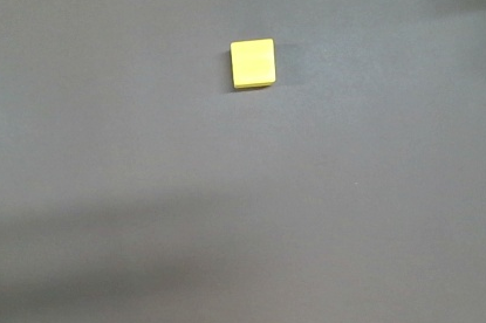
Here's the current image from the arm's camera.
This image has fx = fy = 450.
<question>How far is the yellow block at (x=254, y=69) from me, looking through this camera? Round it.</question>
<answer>52 centimetres</answer>
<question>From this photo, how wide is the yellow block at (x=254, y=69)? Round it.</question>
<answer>5 centimetres</answer>
